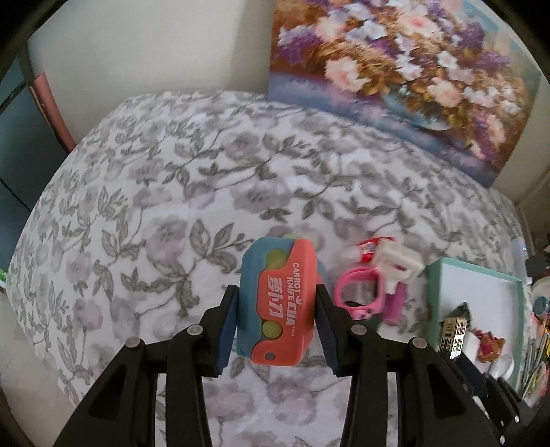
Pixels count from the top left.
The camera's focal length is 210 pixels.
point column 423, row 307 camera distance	20.7 centimetres
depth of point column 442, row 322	17.3 centimetres
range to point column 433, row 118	28.4 centimetres
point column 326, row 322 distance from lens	8.6 centimetres
